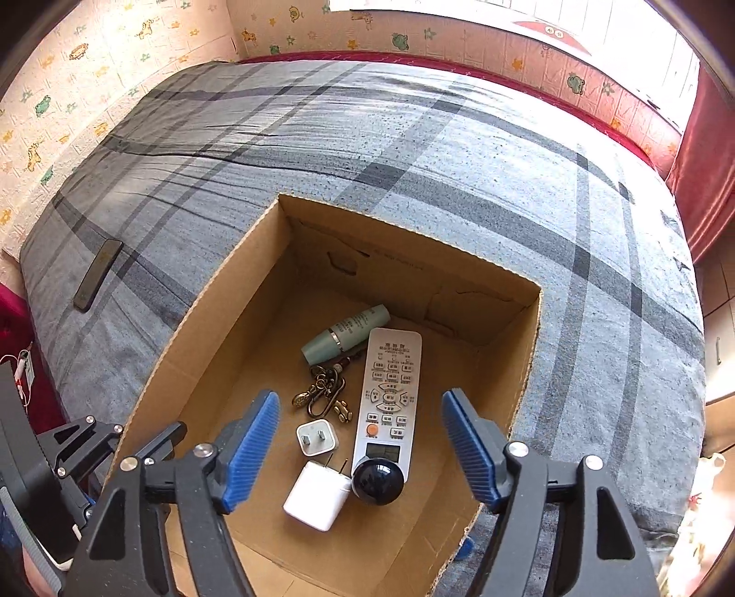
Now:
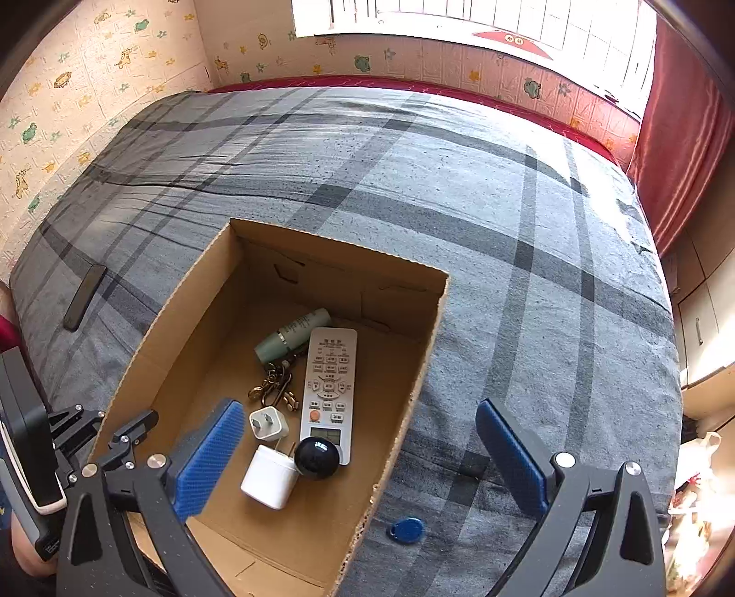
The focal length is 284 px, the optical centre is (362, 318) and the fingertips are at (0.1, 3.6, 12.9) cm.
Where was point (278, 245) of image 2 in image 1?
[340, 231]
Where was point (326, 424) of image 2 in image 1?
[384, 439]
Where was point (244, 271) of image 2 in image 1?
[289, 256]
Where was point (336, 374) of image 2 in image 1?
[398, 383]
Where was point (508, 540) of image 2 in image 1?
[547, 555]
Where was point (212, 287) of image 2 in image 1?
[256, 274]
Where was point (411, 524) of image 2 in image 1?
[465, 543]
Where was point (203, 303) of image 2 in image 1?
[246, 292]
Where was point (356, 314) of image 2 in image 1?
[418, 315]
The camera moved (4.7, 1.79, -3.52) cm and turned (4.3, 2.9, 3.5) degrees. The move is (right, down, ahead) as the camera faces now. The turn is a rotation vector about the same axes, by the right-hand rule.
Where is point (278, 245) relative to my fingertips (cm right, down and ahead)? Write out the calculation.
In image 1: (340, 231)
Lens distortion: too large to triangulate
Estimated depth ≈ 25.2 cm
Right of the camera ≈ -7.9 cm
Down from the camera ≈ -6.8 cm
Offset = (right, down, depth) - fingertips = (-7.9, -6.8, 25.2) - (0.1, 3.6, 12.9) = (-8.0, -10.4, 12.3) cm
Would closing now pinch that exact spot? no
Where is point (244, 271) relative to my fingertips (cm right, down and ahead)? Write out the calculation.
In image 1: (289, 256)
Lens distortion: too large to triangulate
Estimated depth ≈ 29.1 cm
Right of the camera ≈ -13.1 cm
Down from the camera ≈ -5.2 cm
Offset = (right, down, depth) - fingertips = (-13.1, -5.2, 29.1) - (0.1, 3.6, 12.9) = (-13.2, -8.8, 16.2) cm
Would closing now pinch that exact spot? no
